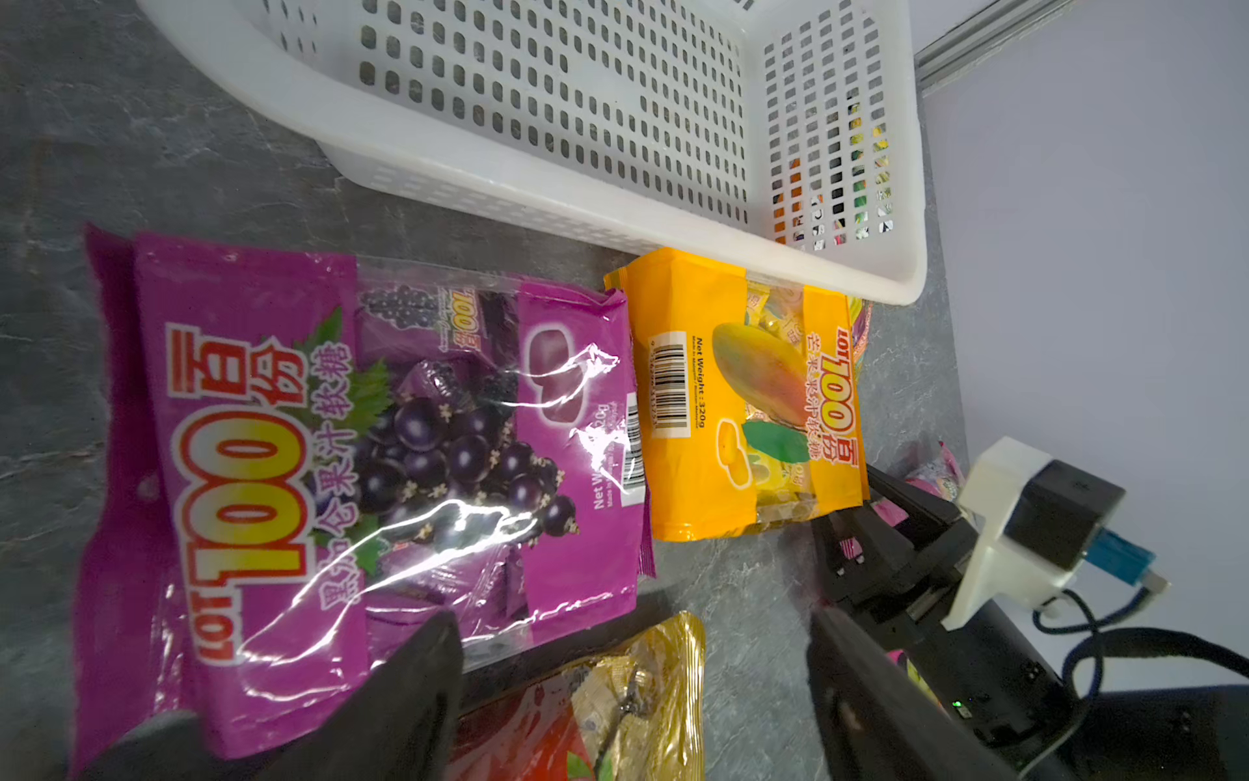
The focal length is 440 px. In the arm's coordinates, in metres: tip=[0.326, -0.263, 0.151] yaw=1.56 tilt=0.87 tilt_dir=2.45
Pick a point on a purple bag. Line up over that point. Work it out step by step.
Purple bag: at (379, 429)
Where the gripper would land: (504, 567)
Offset right in the image ≈ -0.042 m
Offset up in the image ≈ 0.044 m
Image right, in the arm's axes = (cos(yaw), sin(yaw)) = (cos(1.56), sin(1.56)) = (0.011, 1.000)
Image up, in the arm's axes = (-sin(yaw), cos(yaw)) = (-1.000, 0.011)
Move = offset right × image right + offset up × image up = -0.042 × (0.011, 1.000) + 0.044 × (-1.000, 0.011) = (-0.044, -0.042) m
Goal = tip + move = (0.326, -0.263) + (-0.044, -0.042) = (0.282, -0.305) m
Distance to move = √((-0.044)² + (-0.042)²) = 0.061 m
Already lined up (within 0.02 m)? 0.061 ≥ 0.02, so no
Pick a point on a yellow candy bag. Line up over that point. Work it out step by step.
Yellow candy bag: at (743, 348)
Where the gripper would land: (504, 567)
Offset right in the image ≈ 0.120 m
Offset up in the image ≈ 0.088 m
Image right, in the arm's axes = (cos(yaw), sin(yaw)) = (cos(1.56), sin(1.56)) = (0.011, 1.000)
Image up, in the arm's axes = (-sin(yaw), cos(yaw)) = (-1.000, 0.011)
Move = offset right × image right + offset up × image up = 0.120 × (0.011, 1.000) + 0.088 × (-1.000, 0.011) = (-0.087, 0.121) m
Goal = tip + move = (0.326, -0.263) + (-0.087, 0.121) = (0.239, -0.142) m
Distance to move = √((-0.087)² + 0.121²) = 0.149 m
Already lined up (within 0.02 m)? 0.149 ≥ 0.02, so no
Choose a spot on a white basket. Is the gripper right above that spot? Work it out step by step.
White basket: at (713, 128)
Where the gripper would land: (504, 567)
Offset right in the image ≈ 0.167 m
Offset up in the image ≈ 0.265 m
Image right, in the arm's axes = (cos(yaw), sin(yaw)) = (cos(1.56), sin(1.56)) = (0.011, 1.000)
Image up, in the arm's axes = (-sin(yaw), cos(yaw)) = (-1.000, 0.011)
Move = offset right × image right + offset up × image up = 0.167 × (0.011, 1.000) + 0.265 × (-1.000, 0.011) = (-0.263, 0.170) m
Goal = tip + move = (0.326, -0.263) + (-0.263, 0.170) = (0.063, -0.093) m
Distance to move = √((-0.263)² + 0.170²) = 0.313 m
Lined up (within 0.02 m)? 0.313 ≥ 0.02, so no
